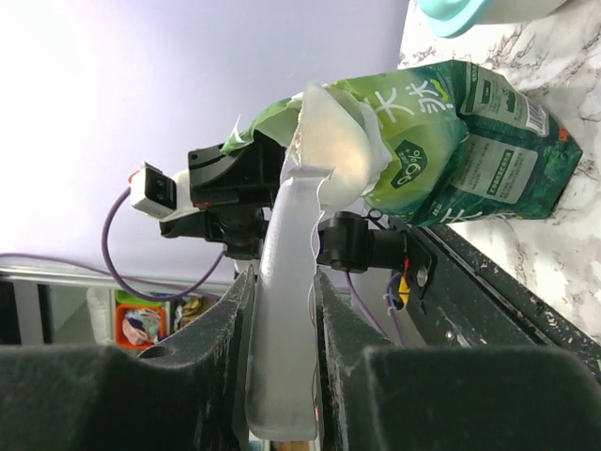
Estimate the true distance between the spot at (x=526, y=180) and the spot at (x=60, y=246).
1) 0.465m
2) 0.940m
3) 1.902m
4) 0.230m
2
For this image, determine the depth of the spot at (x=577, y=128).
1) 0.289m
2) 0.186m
1
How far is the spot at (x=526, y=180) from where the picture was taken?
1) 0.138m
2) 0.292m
2
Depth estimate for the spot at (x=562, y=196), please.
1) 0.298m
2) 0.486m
1
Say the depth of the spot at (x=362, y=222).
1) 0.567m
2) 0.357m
1
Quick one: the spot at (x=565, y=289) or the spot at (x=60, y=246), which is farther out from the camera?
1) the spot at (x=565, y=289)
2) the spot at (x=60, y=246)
2
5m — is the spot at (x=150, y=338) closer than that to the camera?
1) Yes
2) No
1
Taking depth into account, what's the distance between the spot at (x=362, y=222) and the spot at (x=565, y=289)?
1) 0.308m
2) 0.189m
1
